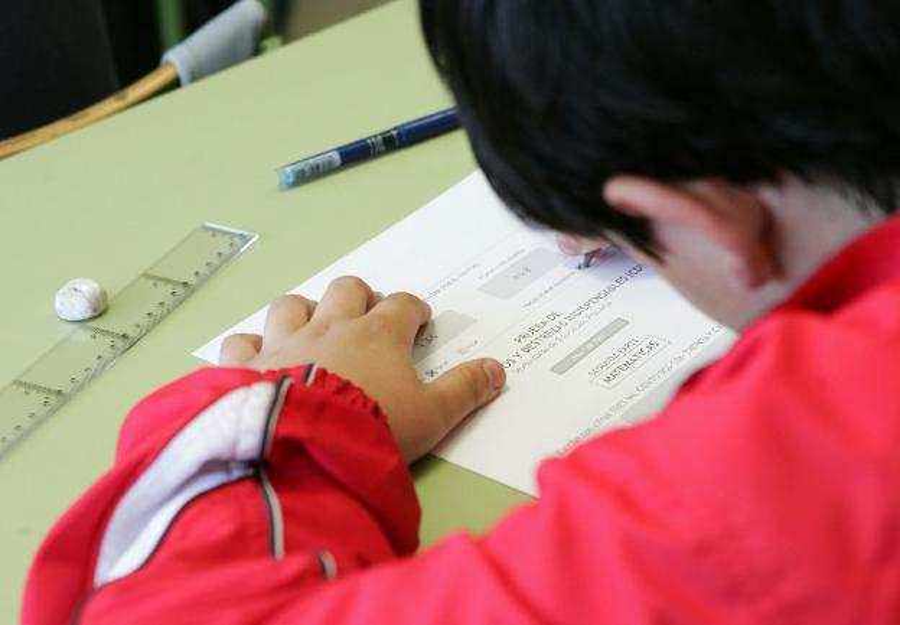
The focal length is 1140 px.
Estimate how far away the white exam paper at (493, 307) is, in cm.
77.2
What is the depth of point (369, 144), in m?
1.008
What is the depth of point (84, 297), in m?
0.863
